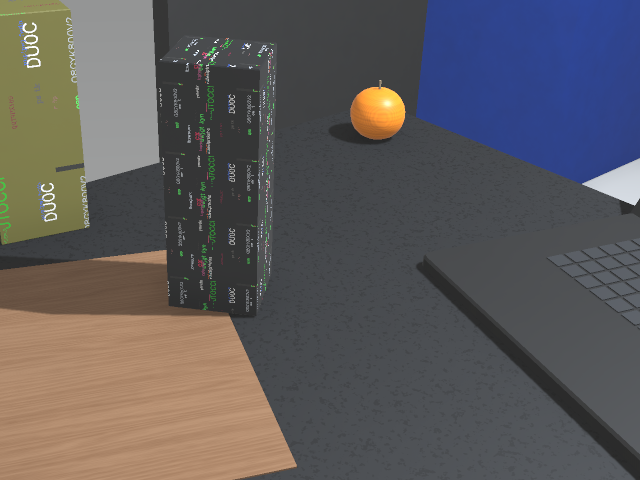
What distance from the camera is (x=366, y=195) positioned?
89.6 cm

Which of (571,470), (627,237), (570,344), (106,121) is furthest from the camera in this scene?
(106,121)

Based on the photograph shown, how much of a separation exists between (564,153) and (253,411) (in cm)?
200.8

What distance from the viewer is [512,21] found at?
236.4 cm

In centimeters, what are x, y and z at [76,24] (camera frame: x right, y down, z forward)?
(-103.6, -91.7, 378.5)

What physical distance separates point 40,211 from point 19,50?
144 mm

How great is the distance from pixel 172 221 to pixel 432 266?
22.9 centimetres

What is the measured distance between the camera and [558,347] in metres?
0.66

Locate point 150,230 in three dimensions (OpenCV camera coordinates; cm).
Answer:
(-15.4, -0.9, 81.1)

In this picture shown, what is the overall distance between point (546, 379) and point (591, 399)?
0.04m

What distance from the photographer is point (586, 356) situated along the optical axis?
0.65 meters

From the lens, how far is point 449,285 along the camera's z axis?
0.73 m

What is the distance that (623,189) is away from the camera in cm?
256.0

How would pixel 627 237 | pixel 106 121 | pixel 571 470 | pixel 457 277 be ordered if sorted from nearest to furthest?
pixel 571 470, pixel 457 277, pixel 627 237, pixel 106 121

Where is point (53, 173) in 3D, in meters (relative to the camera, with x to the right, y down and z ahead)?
(-0.230, -0.057, 0.769)

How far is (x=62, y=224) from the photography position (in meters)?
0.79

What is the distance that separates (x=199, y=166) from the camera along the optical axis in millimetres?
638

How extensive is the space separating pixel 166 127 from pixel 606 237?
42.2 cm

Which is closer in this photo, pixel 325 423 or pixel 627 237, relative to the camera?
pixel 325 423

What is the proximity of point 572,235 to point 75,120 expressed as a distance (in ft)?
1.49

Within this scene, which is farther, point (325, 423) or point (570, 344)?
point (570, 344)

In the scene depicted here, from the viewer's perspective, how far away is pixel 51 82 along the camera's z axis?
73.3 cm

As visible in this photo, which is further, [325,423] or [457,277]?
[457,277]
